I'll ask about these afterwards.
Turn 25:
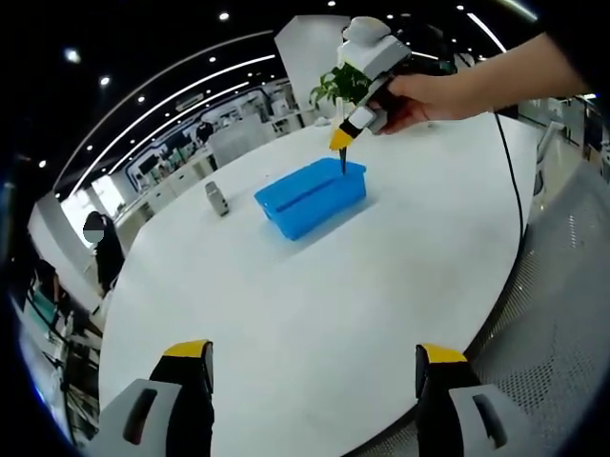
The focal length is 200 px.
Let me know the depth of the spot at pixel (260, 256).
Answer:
30.2 cm
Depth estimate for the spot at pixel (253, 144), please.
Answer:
149.6 cm
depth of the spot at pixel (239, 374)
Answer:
17.4 cm
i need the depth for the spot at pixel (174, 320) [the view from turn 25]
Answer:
25.4 cm
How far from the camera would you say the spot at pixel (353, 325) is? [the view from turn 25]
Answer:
18.6 cm
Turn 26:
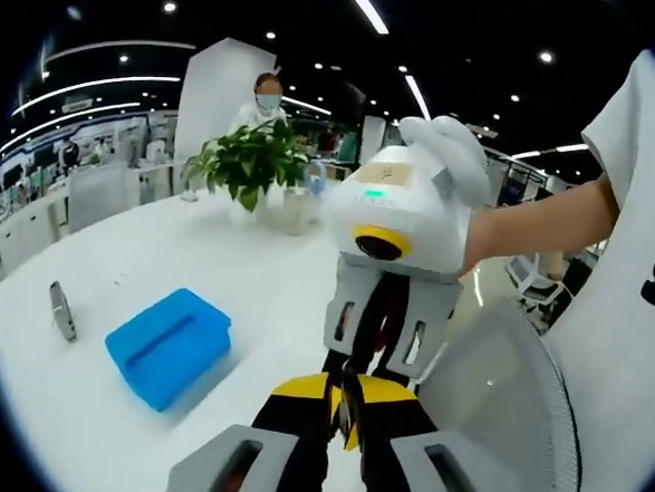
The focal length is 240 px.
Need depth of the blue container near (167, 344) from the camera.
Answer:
27.4 cm
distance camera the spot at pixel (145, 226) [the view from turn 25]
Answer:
75.9 cm
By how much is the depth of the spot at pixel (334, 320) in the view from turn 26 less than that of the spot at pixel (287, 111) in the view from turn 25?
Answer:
262.8 cm
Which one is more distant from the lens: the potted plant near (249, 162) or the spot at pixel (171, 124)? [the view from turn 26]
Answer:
The spot at pixel (171, 124)
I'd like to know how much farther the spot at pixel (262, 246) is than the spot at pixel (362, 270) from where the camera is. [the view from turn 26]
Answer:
46.0 cm
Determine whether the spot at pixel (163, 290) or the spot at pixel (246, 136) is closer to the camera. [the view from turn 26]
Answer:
The spot at pixel (163, 290)
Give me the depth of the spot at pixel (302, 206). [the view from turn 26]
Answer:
65.8 cm
